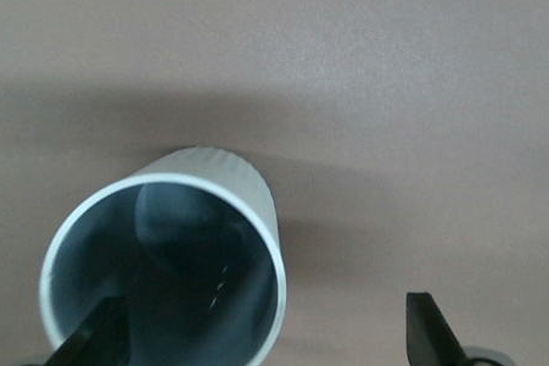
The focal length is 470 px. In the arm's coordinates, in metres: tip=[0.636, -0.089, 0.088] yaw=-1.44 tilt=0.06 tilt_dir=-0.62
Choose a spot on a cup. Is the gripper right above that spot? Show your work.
Cup: at (178, 238)
Where the gripper would land: (267, 303)
Offset right in the picture ≈ -0.049 m
Offset up in the picture ≈ -0.002 m
Picture right, in the arm's axes = (cos(yaw), sin(yaw)) = (cos(-1.44), sin(-1.44)) = (0.130, -0.991)
Picture up, in the arm's axes = (-sin(yaw), cos(yaw)) = (0.991, 0.130)
Move = offset right * picture right + offset up * picture up = -0.049 * (0.130, -0.991) + (-0.002) * (0.991, 0.130) = (-0.008, 0.048) m
Target = tip + move = (0.636, -0.089) + (-0.008, 0.048) = (0.628, -0.041) m
Distance to move = sqrt((-0.008)^2 + 0.048^2) = 0.049 m
Lined up (within 0.02 m)? 0.049 >= 0.02, so no
